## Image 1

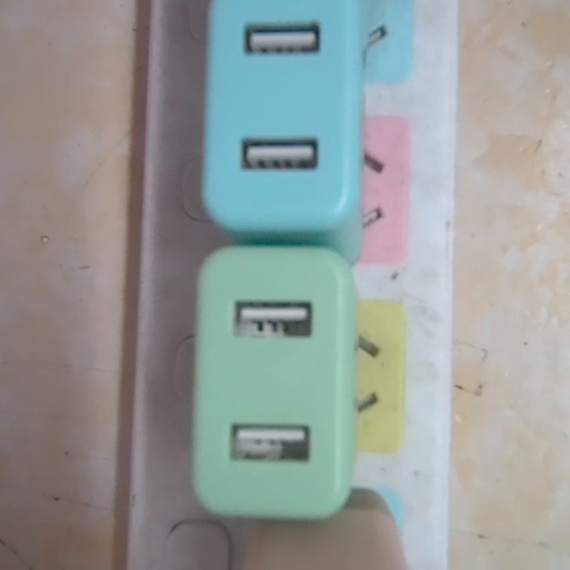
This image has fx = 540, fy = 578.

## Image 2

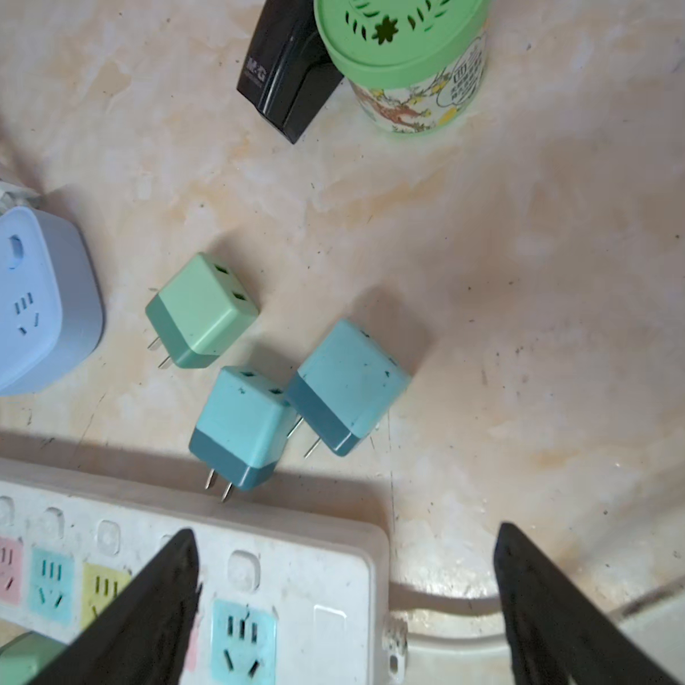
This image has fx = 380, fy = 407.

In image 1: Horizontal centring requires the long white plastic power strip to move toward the left.
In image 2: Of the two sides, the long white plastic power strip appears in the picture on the left.
